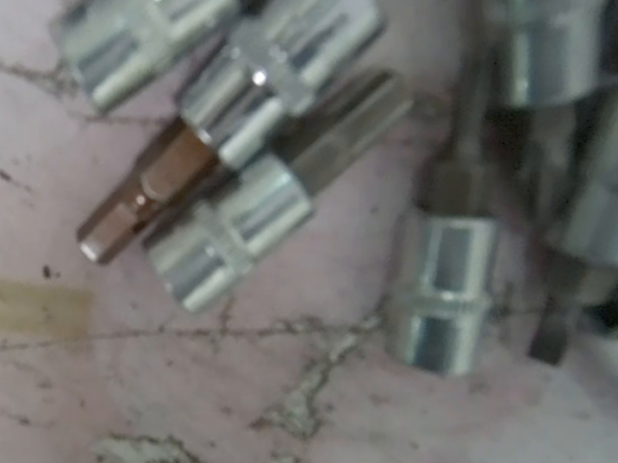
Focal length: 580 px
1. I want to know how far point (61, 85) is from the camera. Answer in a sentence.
Relative to the camera, point (61, 85) sits at a depth of 6.3 centimeters.
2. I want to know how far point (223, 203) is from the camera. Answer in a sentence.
Relative to the camera, point (223, 203) sits at a depth of 6.7 centimeters.
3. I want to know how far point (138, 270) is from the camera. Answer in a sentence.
Relative to the camera, point (138, 270) sits at a depth of 7.3 centimeters.
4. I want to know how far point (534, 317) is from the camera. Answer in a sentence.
Relative to the camera, point (534, 317) sits at a depth of 9.3 centimeters.
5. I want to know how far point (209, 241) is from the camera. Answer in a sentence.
Relative to the camera, point (209, 241) sits at a depth of 6.6 centimeters.
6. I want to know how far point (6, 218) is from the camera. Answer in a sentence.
Relative to the camera, point (6, 218) sits at a depth of 6.5 centimeters.
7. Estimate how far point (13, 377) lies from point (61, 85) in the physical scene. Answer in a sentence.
Point (61, 85) and point (13, 377) are 3.8 centimeters apart.
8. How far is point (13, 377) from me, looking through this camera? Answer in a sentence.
Point (13, 377) is at a depth of 7.2 centimeters.
